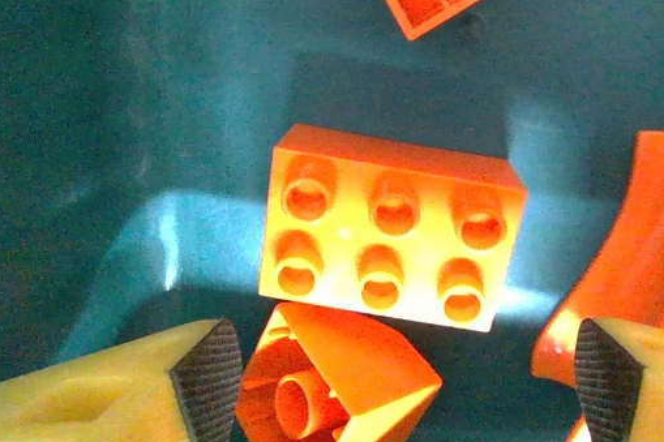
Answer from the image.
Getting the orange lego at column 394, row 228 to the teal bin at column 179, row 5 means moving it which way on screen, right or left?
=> Left
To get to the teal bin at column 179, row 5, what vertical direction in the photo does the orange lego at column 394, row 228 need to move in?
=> Up
